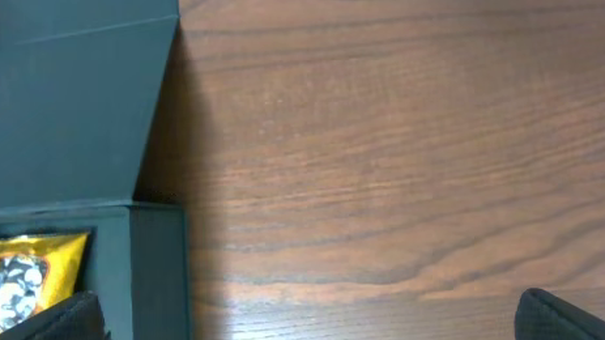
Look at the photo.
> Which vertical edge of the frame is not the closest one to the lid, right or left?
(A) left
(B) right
B
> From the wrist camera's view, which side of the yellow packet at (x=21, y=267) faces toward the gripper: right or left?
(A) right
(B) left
A
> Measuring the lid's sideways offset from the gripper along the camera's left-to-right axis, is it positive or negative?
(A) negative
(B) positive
A
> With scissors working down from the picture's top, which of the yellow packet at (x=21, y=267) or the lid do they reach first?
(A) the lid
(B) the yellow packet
A
